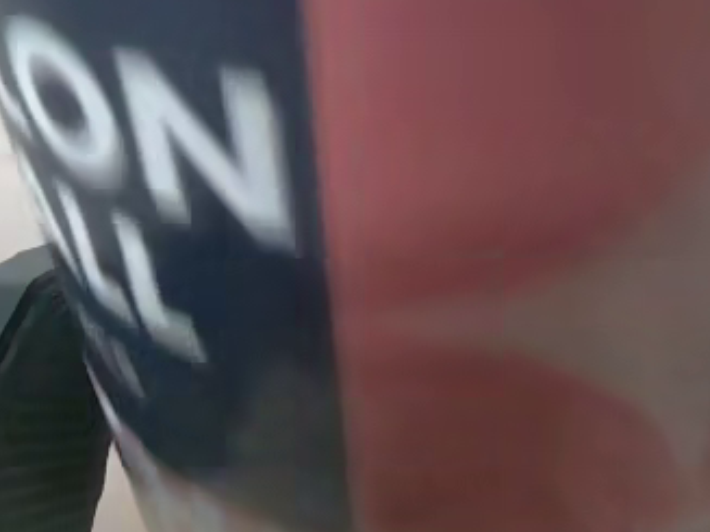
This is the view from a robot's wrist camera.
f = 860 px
(1) How far is point (70,470) to point (591,68)?
A) 5 cm
B) 3 cm
Solution: A) 5 cm
(2) Which is the more faraway one, point (467,81) or point (70,470)?
A) point (70,470)
B) point (467,81)
Solution: A) point (70,470)
(3) If I'm looking through this camera, how far away is point (591,68), in cm? A rough figure will do.
Solution: 4 cm
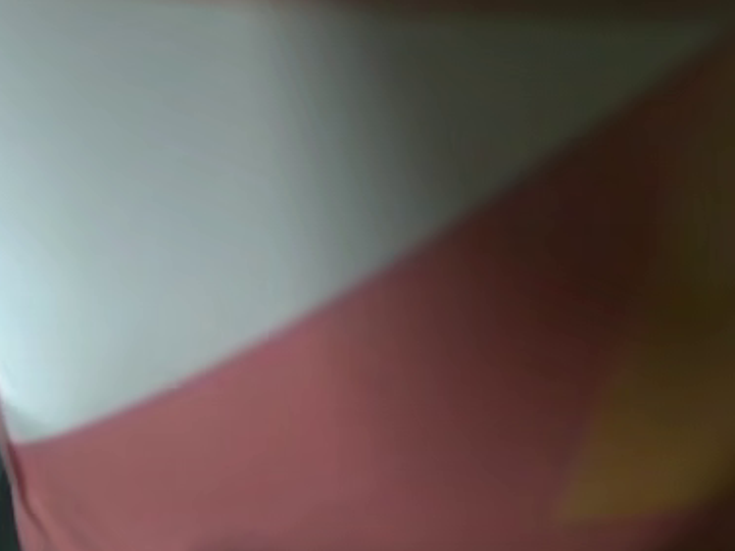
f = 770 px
(4) How far is point (20,102) to point (498,424)?
A) 4 cm
B) 8 cm
Solution: A) 4 cm
(5) If I'm looking through this camera, how far away is point (20,102)?
A) 7 cm
B) 5 cm
Solution: B) 5 cm
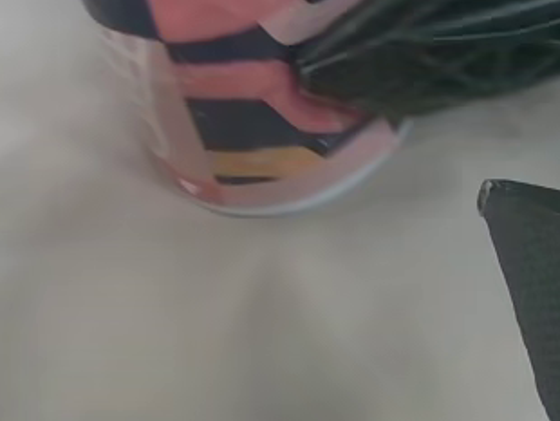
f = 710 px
(6) How far is point (102,24) to point (186,324), in cm? A rough figure will do.
Solution: 6 cm
(7) If I'm looking through this camera, how far away is point (186,324)?
A) 14 cm
B) 5 cm
C) 24 cm
D) 8 cm
Solution: A) 14 cm
